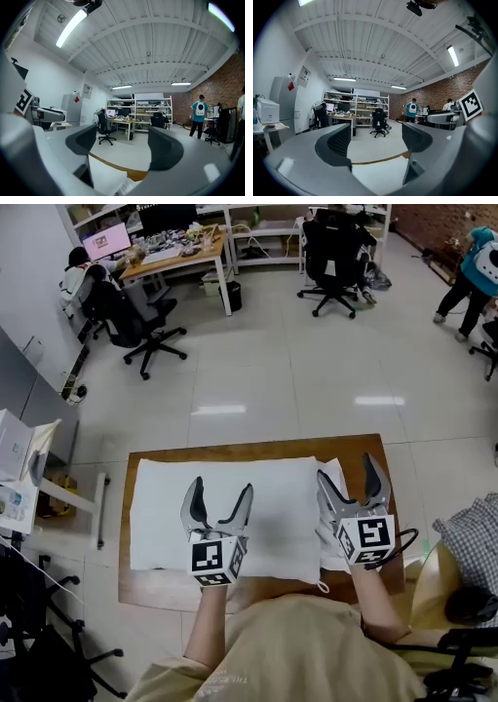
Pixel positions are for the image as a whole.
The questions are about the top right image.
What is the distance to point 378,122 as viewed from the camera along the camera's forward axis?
6.345 feet
